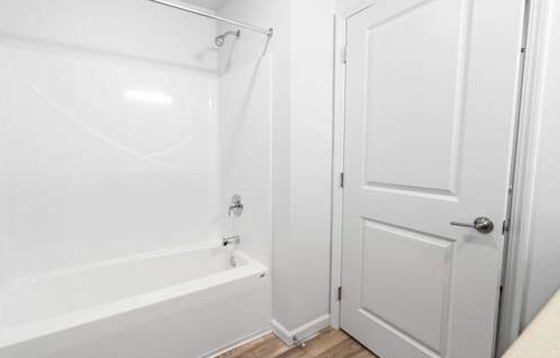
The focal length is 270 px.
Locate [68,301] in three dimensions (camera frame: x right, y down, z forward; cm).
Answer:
(-140, 81, 173)

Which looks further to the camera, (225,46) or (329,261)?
(225,46)

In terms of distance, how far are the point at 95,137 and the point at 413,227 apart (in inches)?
82.0

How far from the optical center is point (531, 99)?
1019 mm

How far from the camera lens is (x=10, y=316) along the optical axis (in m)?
1.42

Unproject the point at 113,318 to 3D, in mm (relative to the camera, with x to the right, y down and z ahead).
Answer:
(-817, 677, 1287)

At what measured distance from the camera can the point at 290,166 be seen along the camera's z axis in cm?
162

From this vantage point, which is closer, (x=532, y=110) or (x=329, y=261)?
(x=532, y=110)

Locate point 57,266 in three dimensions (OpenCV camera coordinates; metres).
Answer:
(-1.51, 0.59, 1.77)

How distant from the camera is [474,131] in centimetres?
115

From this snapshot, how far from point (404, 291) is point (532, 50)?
117cm

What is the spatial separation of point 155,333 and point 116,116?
4.80 feet

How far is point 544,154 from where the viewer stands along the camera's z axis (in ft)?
3.35

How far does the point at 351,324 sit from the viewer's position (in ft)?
5.79

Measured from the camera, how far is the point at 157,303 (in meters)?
1.40

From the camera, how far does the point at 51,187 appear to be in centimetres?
171

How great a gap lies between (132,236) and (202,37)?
1703 millimetres

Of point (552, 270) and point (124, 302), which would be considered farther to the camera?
point (124, 302)

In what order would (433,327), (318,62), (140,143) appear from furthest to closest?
(140,143) > (318,62) > (433,327)

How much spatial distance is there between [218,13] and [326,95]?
4.29ft

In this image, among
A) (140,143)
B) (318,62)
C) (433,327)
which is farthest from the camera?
(140,143)

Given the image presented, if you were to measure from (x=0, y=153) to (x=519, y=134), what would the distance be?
2.63m

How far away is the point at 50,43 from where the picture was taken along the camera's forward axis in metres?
1.67
